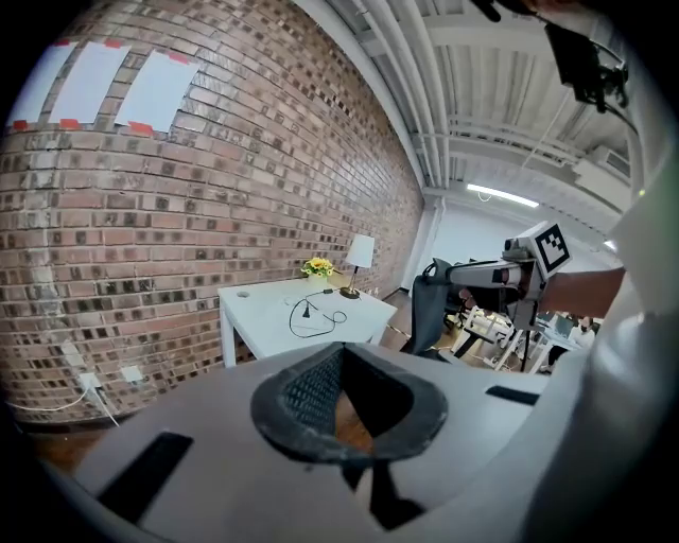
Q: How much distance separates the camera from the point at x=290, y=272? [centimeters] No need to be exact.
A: 98
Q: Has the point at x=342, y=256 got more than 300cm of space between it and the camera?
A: nope
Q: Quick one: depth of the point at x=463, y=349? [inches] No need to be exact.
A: 38
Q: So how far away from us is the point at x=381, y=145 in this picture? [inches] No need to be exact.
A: 52
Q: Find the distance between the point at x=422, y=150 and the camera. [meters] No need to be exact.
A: 1.84
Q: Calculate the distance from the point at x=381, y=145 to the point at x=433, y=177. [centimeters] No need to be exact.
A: 197
